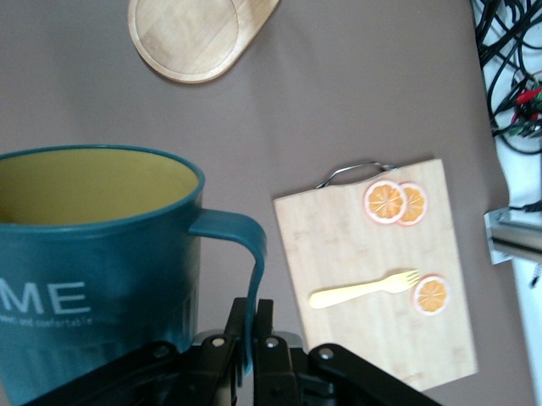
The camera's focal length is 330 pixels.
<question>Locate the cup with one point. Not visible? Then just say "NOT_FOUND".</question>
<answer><93, 263></answer>
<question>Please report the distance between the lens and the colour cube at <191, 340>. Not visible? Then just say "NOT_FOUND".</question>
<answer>NOT_FOUND</answer>
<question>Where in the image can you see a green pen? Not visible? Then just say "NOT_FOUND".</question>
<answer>NOT_FOUND</answer>
